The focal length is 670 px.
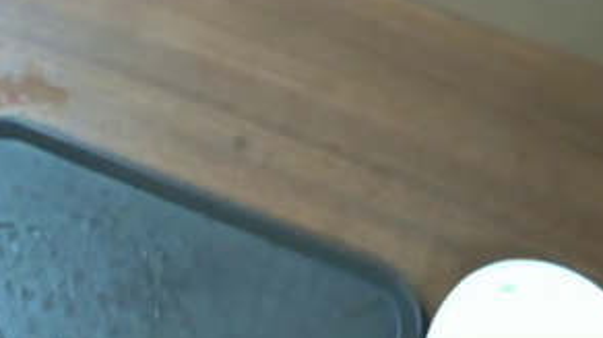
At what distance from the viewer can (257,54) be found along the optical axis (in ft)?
2.148

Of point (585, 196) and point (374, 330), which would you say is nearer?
point (374, 330)

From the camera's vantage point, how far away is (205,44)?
654 mm

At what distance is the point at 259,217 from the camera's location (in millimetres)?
548

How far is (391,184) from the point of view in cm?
59.8

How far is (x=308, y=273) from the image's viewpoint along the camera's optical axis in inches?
21.31

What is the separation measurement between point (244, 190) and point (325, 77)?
0.151 metres

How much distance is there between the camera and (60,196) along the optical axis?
546 mm

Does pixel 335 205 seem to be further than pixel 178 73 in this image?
No

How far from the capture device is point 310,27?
2.243 ft

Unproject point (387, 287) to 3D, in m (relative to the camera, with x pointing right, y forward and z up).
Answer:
(0.068, 0.539, -0.093)

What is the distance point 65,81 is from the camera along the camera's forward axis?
0.607m

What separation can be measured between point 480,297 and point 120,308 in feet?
0.893

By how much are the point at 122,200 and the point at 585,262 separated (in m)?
0.397

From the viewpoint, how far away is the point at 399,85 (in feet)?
2.164

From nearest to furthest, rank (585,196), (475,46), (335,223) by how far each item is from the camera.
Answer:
1. (335,223)
2. (585,196)
3. (475,46)

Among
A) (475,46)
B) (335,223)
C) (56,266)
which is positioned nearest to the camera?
(56,266)

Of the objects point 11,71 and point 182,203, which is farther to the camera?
point 11,71

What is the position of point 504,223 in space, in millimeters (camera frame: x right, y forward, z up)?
(180, 594, -48)

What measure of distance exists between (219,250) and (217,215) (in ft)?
0.095

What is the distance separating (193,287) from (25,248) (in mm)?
130

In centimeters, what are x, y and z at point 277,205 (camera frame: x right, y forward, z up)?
(-2.0, 57.2, -2.9)

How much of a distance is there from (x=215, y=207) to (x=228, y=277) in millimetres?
58
